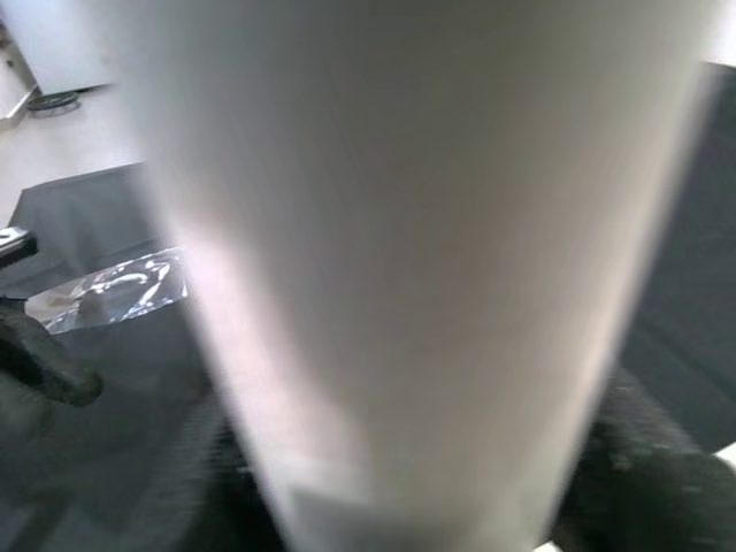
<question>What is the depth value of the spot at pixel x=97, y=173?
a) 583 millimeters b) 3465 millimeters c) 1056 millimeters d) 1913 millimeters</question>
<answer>a) 583 millimeters</answer>
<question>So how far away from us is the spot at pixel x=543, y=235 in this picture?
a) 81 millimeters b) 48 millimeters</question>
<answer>b) 48 millimeters</answer>
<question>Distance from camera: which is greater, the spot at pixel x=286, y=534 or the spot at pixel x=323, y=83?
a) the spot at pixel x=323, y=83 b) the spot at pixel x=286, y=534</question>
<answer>b) the spot at pixel x=286, y=534</answer>
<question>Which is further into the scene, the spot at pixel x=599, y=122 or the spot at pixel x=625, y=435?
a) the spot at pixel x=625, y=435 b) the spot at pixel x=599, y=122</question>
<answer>a) the spot at pixel x=625, y=435</answer>
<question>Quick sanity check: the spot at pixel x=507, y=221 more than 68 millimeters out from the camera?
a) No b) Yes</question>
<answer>a) No</answer>
